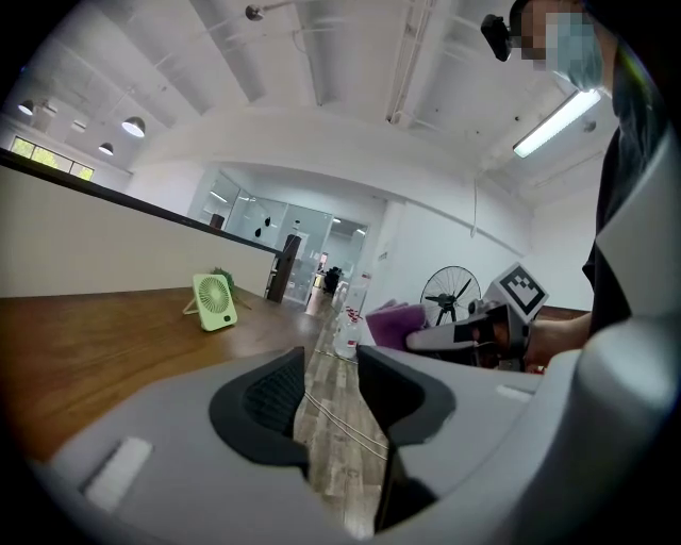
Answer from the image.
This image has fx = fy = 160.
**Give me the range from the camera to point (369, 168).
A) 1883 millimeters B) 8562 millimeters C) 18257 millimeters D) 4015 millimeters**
A

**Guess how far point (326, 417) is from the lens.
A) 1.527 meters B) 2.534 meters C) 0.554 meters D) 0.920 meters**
D

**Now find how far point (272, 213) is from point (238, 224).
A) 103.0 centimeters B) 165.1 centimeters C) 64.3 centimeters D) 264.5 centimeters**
A

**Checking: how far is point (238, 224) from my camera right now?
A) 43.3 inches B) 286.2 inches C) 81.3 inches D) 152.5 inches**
D

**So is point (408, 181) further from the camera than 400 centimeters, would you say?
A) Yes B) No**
B

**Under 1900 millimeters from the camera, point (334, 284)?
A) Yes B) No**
B

